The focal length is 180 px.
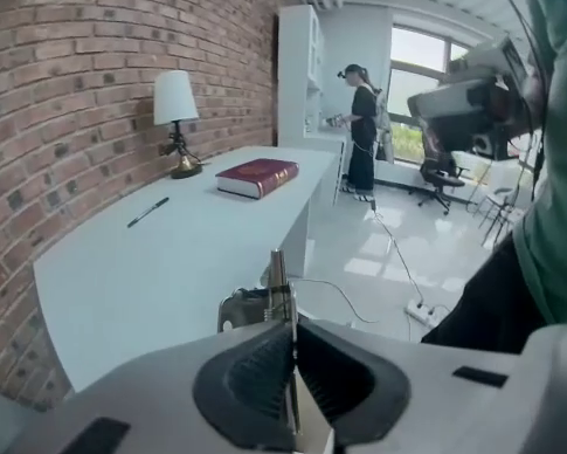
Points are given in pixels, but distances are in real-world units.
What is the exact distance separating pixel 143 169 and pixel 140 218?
0.311 meters

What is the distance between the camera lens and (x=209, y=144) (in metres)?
0.855

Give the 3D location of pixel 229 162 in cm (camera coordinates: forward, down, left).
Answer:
(76.5, -29.8, 24.8)

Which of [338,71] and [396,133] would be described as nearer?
[338,71]

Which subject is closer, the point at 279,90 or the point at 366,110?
the point at 279,90

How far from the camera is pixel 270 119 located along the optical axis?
1.418 meters

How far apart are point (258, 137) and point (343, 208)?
1.145 m

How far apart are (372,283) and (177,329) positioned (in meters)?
1.182

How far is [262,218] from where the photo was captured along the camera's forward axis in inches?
14.66

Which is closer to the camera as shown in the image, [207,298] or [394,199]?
[207,298]

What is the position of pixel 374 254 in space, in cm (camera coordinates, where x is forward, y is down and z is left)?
(129.4, 22.1, -72.9)

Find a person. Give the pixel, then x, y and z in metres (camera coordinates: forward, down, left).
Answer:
(362, 123), at (1.589, -1.096, -0.827)

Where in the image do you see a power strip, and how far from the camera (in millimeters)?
(426, 310), 801 millimeters

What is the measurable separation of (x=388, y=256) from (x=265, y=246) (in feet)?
4.304

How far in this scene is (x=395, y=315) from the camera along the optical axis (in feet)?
2.827

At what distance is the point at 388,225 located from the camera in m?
1.616

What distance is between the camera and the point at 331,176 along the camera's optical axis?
4.966 ft

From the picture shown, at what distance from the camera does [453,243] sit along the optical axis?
1332 mm

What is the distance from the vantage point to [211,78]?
0.708 m
